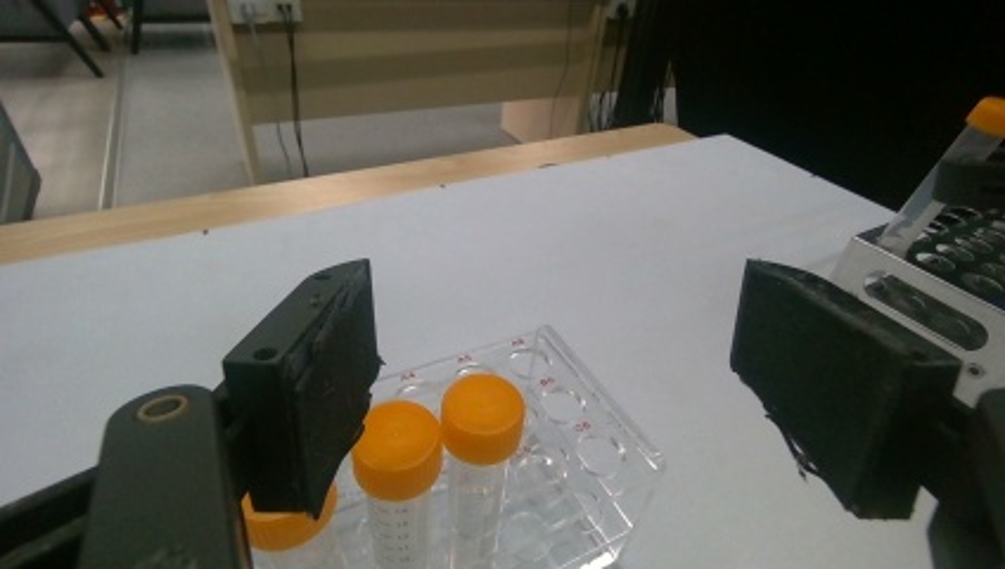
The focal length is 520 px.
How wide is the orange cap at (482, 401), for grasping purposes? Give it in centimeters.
1.9 cm
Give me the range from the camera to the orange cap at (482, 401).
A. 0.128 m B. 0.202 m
A
